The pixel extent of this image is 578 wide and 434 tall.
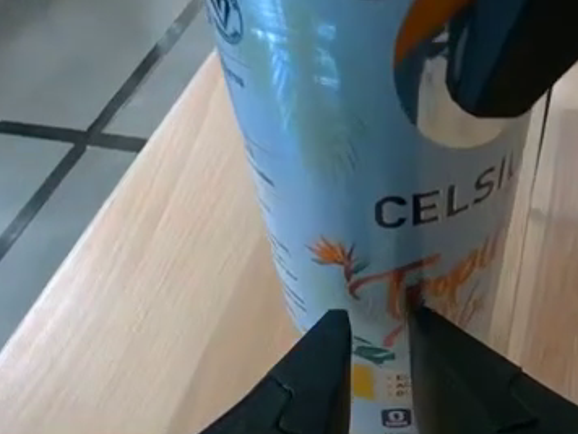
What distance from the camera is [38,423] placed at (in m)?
0.20

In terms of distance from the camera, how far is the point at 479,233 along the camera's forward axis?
103 millimetres

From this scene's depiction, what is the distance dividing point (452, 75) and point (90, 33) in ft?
9.07

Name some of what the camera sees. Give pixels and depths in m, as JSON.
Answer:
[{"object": "tall canned beverage", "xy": [345, 142], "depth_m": 0.083}, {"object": "shelf board", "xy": [133, 306], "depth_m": 0.222}]

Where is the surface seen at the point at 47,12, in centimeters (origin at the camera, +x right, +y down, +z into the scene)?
(-119.6, -101.8, 277.3)

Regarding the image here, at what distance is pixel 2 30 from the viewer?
2749 mm

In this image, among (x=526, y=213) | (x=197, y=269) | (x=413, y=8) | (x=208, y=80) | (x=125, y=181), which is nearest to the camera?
(x=413, y=8)

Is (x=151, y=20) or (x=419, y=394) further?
(x=151, y=20)

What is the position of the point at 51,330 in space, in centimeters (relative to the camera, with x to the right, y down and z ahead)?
(-9.9, 4.8, 22.5)

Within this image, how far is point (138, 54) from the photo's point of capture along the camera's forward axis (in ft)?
7.69

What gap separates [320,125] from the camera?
83 millimetres

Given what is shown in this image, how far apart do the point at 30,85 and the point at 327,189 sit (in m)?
2.60

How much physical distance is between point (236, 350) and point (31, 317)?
9.7 centimetres

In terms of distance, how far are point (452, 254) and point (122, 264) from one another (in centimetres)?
17.2

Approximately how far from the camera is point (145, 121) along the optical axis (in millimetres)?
2035

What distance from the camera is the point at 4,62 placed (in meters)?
2.55

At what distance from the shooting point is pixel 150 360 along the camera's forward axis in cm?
20.4
